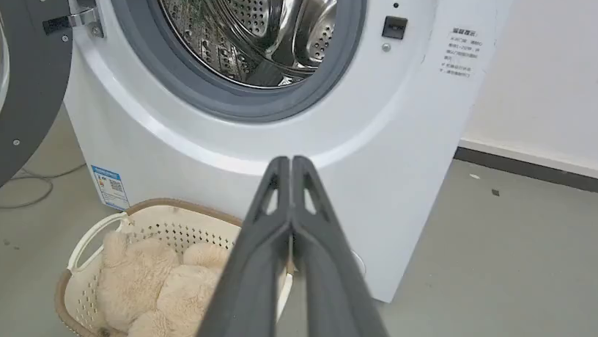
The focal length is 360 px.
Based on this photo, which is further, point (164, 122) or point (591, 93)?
point (591, 93)

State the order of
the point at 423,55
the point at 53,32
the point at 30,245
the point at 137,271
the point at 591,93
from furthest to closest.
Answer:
the point at 591,93
the point at 30,245
the point at 137,271
the point at 53,32
the point at 423,55

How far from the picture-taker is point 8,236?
708 mm

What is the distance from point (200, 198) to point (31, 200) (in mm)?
480

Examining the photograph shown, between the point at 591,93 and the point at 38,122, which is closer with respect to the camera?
the point at 38,122

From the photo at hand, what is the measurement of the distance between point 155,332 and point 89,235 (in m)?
0.170

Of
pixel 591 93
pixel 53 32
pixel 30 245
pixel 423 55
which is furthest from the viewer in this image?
pixel 591 93

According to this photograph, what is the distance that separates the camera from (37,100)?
0.449m

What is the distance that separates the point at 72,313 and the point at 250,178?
0.301 meters

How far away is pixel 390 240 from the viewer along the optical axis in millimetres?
535

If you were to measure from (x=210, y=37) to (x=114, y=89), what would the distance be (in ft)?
1.036

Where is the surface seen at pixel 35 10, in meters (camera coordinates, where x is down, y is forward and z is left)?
(-0.192, 0.404, 0.322)

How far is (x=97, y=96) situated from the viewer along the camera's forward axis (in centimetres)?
55.1

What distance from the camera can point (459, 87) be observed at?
368 millimetres

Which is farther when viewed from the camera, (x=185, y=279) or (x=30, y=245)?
(x=30, y=245)

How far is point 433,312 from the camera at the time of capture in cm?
65.9

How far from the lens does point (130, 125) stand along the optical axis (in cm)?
56.6

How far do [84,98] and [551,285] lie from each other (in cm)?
92.5

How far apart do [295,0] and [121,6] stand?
1.307ft

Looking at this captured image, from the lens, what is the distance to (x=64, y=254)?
689 mm

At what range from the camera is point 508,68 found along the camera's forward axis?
0.816 meters

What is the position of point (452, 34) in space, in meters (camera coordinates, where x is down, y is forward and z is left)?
(-0.128, 0.339, -0.146)

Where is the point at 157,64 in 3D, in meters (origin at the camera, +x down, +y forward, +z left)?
(-0.150, 0.500, 0.204)
